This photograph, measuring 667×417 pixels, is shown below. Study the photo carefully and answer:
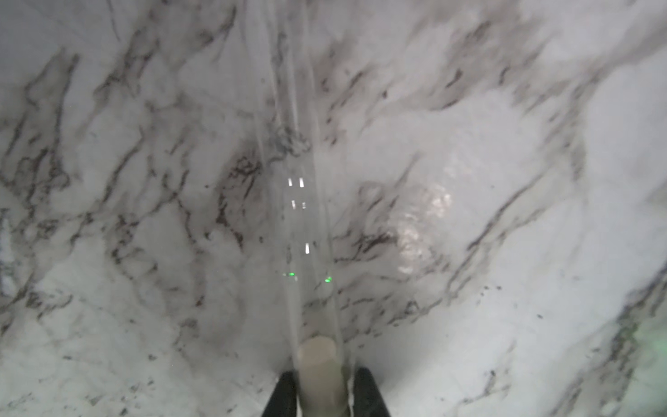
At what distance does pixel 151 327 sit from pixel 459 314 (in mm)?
93

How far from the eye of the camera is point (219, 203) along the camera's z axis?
0.08 meters

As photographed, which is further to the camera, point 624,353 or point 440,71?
point 624,353

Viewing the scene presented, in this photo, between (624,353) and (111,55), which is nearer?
(111,55)

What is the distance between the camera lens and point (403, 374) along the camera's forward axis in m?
0.10

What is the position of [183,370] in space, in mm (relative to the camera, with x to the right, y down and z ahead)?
(-47, 48, 92)

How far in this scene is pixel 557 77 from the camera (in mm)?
79

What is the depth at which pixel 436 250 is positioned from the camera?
0.09m

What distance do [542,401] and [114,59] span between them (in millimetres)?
155

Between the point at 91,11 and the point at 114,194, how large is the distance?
41mm

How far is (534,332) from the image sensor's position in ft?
0.31

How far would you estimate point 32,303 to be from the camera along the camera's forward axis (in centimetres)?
8.5

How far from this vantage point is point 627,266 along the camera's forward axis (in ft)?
0.30

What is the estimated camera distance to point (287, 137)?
7.8 cm

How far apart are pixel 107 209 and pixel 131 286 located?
0.02m

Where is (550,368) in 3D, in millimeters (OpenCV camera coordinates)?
(68, 47, 98)

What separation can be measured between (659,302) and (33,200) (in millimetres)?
181

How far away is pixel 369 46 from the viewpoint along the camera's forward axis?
0.07 metres

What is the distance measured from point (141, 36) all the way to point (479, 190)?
0.09m

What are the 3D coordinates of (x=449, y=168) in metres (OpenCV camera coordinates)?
(0.030, -0.010, 0.082)
